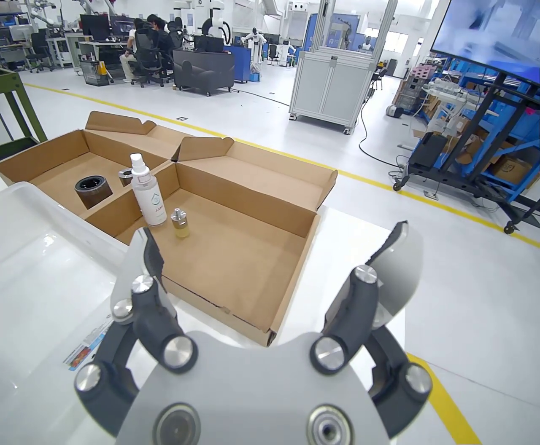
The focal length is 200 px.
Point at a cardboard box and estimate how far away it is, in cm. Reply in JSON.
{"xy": [55, 164], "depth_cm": 48.6}
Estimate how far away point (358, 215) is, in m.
1.426
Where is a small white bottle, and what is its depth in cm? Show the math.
Location: (145, 184)
Endpoints: (134, 193), (158, 185)
Size in pixels = √((158 − 134)² + (193 − 185)²) = 25 px
True size ≈ 4.1 cm
Depth = focal length × true size / size in pixels = 200 × 4.1 / 25 = 32.8 cm
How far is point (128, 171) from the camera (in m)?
0.423
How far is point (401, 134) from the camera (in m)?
2.915
